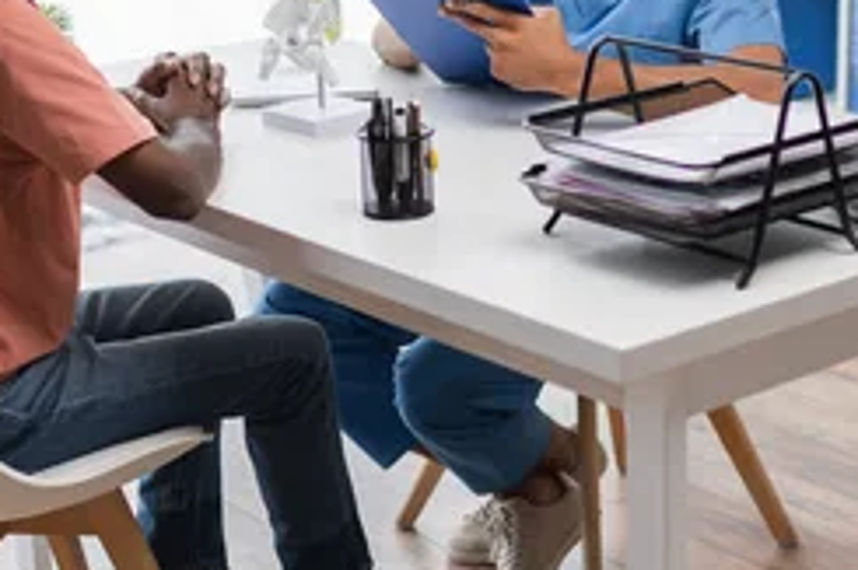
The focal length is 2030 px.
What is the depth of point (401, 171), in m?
2.11
